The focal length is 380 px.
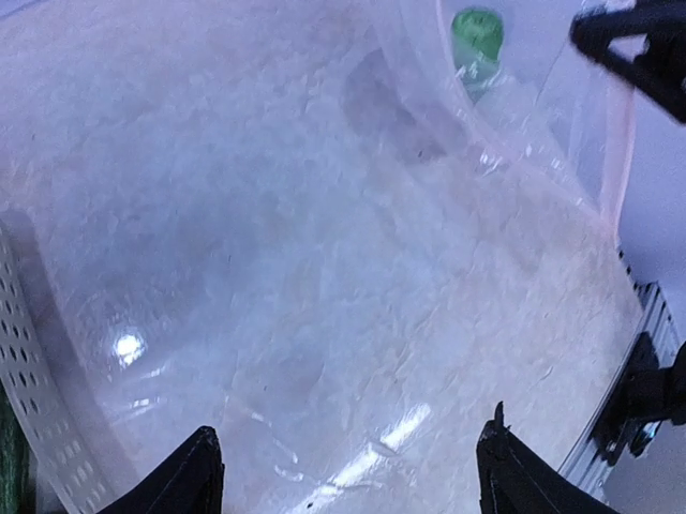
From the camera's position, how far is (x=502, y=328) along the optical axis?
1.060 feet

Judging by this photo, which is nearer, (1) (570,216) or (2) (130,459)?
(2) (130,459)

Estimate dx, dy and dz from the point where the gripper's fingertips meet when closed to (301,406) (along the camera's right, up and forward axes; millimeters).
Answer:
(-30, -50, 149)

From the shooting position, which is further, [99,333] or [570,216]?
[570,216]

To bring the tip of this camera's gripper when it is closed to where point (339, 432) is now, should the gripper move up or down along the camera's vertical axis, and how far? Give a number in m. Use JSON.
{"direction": "down", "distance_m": 0.071}

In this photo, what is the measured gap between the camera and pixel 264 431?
0.752ft

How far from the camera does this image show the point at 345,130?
0.320 metres

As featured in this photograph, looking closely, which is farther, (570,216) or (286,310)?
(570,216)

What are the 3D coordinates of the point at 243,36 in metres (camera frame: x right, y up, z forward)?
(-0.096, 0.211, 0.312)

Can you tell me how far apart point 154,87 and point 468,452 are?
402 millimetres

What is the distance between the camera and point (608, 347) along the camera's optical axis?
38.1 cm

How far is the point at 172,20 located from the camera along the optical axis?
0.290 metres

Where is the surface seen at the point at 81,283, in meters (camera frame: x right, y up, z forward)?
(-0.175, -0.017, 0.211)

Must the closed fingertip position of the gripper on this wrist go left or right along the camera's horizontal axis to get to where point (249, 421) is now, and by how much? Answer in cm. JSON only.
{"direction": "left", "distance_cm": 6.3}

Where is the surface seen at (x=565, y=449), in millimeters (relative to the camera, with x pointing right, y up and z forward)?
(233, -202, 316)

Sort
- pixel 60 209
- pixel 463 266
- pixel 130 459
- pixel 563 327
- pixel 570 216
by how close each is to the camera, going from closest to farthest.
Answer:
pixel 130 459 → pixel 60 209 → pixel 463 266 → pixel 563 327 → pixel 570 216

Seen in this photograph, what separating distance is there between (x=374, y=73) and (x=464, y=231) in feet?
0.602

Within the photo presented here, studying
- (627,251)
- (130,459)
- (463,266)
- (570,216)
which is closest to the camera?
(130,459)

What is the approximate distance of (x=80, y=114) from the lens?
0.237 m

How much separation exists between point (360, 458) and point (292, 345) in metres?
0.097

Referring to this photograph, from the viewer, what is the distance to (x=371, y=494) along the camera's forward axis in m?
0.240

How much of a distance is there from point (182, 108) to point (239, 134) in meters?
0.053

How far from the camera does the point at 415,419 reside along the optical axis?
26.9cm

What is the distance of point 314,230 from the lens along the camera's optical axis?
0.927 feet

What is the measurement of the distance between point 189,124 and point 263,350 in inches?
7.15

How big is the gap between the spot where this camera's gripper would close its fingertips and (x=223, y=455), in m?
0.164

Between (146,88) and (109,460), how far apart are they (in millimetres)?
282
